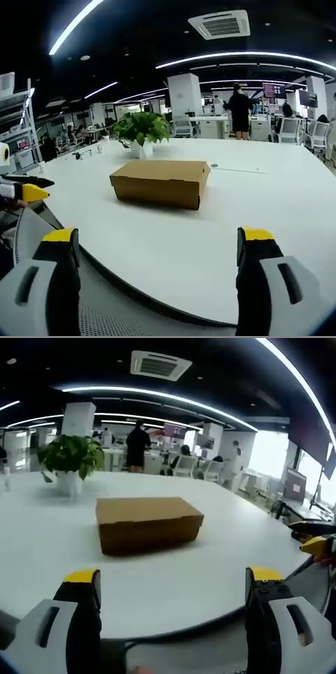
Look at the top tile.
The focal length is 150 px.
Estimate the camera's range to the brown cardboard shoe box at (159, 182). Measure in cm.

roughly 40.9 cm

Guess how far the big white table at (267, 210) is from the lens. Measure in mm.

roughly 338 mm

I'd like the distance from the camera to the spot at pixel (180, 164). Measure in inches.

roughly 19.5 in

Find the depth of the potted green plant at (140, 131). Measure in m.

roughly 0.813 m

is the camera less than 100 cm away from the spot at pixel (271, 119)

no

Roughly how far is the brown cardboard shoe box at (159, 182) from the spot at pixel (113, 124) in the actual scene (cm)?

roughly 59.3 cm

